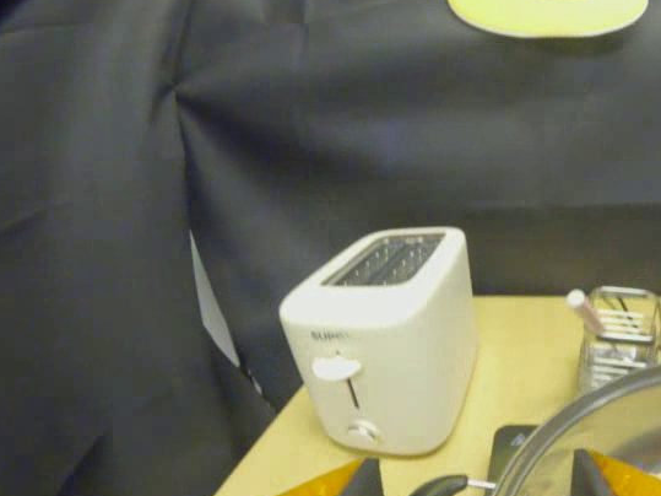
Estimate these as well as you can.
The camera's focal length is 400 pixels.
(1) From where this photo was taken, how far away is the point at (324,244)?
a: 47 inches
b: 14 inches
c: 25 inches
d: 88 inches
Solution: c
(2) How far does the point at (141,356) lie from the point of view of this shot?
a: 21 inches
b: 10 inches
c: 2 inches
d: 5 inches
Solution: a
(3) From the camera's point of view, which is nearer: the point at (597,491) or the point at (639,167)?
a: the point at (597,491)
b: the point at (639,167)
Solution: a
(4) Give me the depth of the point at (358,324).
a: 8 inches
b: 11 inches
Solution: b
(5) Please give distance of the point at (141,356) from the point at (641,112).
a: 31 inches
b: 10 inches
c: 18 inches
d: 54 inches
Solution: a
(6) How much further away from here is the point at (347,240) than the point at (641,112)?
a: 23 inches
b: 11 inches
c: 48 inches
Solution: b
